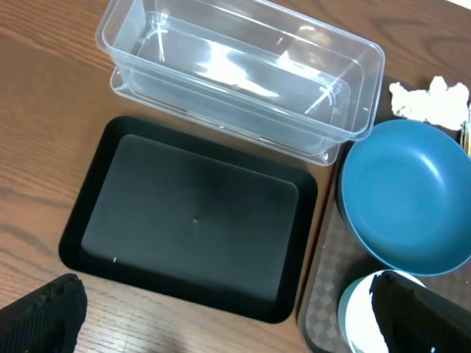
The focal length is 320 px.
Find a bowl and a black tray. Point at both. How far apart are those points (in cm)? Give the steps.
Bowl: at (412, 190), depth ≈ 44.6 cm
Black tray: at (189, 222), depth ≈ 39.9 cm
Offset across the image ≈ 31.0 cm
Depth offset = 44.6 - 39.9 = 4.7 cm
Total distance = √(offset across the image² + depth offset²) = √(31.0² + 4.7²) = 31.4 cm
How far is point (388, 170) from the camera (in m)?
0.448
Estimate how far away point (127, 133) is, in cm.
41.1
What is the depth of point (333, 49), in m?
0.404
